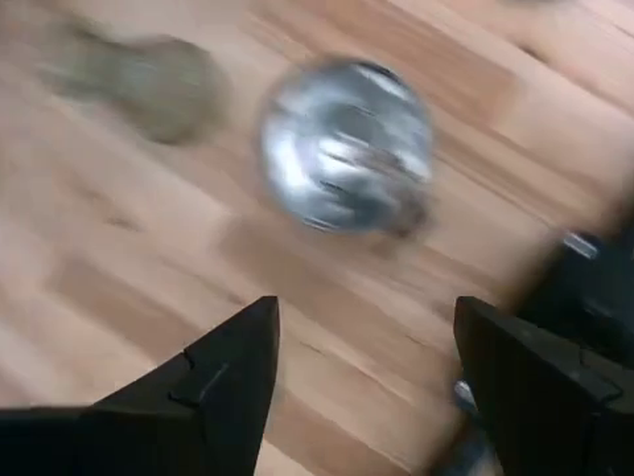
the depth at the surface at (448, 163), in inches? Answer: 10.2 in
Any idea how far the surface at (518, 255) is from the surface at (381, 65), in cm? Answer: 14.4 cm
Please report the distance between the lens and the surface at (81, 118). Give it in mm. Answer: 304 mm
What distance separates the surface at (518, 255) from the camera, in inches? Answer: 10.2 in
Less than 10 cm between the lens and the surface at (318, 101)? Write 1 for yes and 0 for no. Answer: 0
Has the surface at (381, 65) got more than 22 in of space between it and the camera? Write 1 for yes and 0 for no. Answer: 0
